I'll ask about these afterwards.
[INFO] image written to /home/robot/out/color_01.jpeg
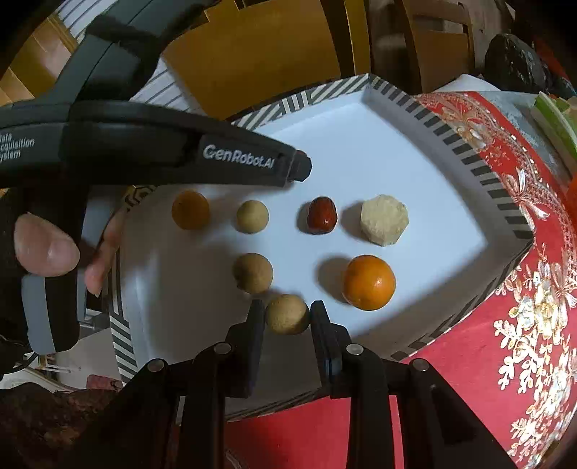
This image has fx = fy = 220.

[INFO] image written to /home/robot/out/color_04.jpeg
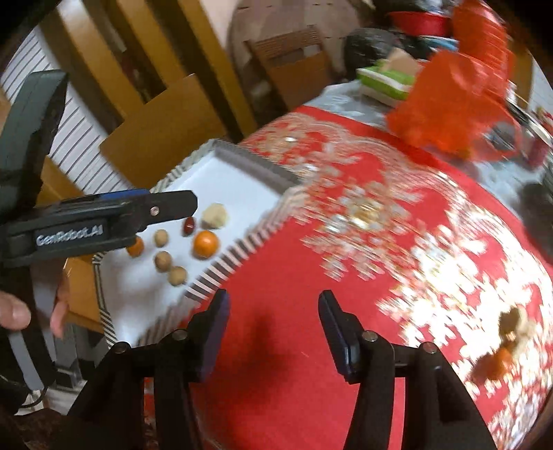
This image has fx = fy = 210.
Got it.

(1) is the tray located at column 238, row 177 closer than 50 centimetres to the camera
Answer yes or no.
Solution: Yes.
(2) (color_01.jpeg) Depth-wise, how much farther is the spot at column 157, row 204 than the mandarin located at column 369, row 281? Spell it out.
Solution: Ten centimetres.
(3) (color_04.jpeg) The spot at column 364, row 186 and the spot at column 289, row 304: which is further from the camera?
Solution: The spot at column 364, row 186.
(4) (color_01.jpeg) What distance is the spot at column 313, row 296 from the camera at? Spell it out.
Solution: Fourteen centimetres.
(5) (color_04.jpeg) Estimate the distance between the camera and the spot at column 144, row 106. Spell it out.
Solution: Forty-eight centimetres.
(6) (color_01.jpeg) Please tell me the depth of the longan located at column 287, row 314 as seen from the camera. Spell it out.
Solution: Eleven centimetres.
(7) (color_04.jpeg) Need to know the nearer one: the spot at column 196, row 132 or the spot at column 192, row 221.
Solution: The spot at column 192, row 221.
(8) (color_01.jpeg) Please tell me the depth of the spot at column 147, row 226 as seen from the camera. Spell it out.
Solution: Twenty-one centimetres.
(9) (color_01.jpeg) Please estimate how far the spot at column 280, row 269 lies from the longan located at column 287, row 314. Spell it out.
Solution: Five centimetres.
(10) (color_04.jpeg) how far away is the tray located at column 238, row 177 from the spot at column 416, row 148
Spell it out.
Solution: Twenty-nine centimetres.
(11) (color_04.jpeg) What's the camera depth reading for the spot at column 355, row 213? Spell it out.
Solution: Twenty-three centimetres.
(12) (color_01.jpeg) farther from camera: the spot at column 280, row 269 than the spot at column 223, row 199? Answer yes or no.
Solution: No.
